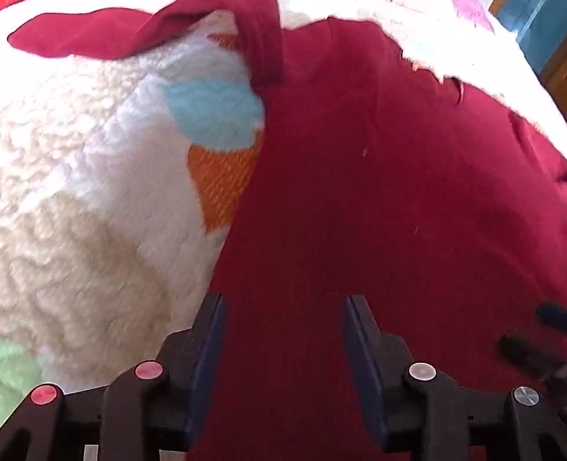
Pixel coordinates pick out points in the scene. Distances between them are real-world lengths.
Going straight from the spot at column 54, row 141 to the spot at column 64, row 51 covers 5.1 inches.
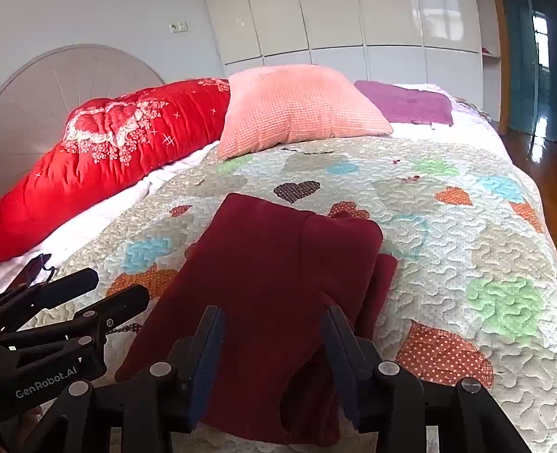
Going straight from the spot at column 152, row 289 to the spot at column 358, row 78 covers 82.0 inches.
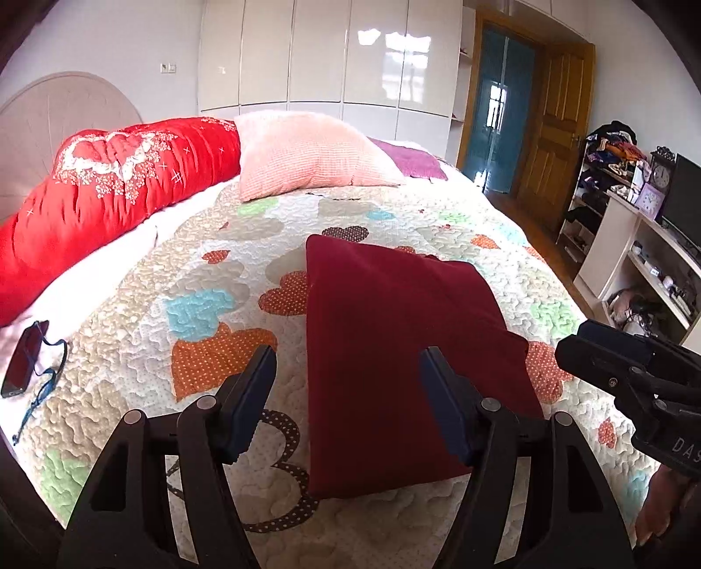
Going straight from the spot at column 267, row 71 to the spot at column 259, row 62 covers 4.6 inches.
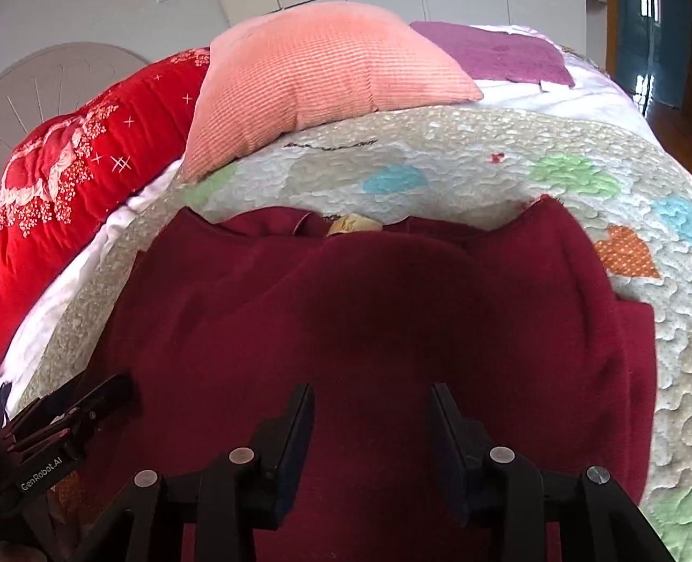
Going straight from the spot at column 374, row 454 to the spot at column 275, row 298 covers 4.2 inches.
